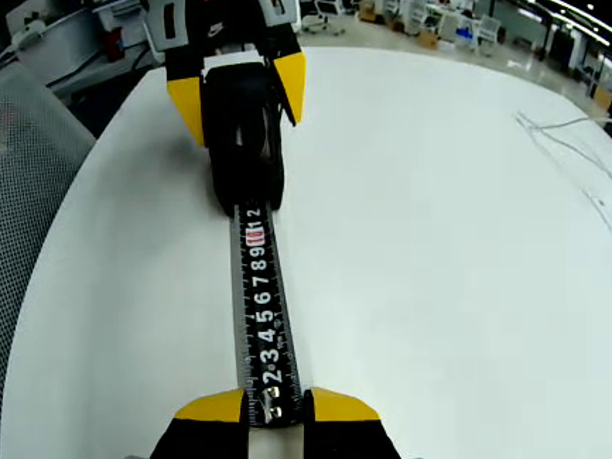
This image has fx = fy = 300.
I want to know how far the black numbered blade is from the camera. Give it in millimetres. -> 120 mm.
Please work out how wide the black numbered blade is. Give it in millimetres. -> 24 mm.
